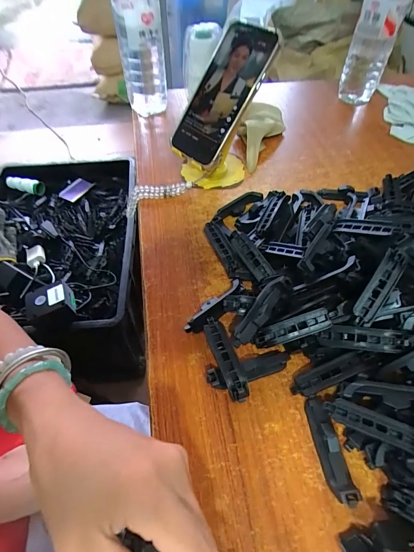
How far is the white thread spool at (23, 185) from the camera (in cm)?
95.1
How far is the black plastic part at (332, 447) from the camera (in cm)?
23.8
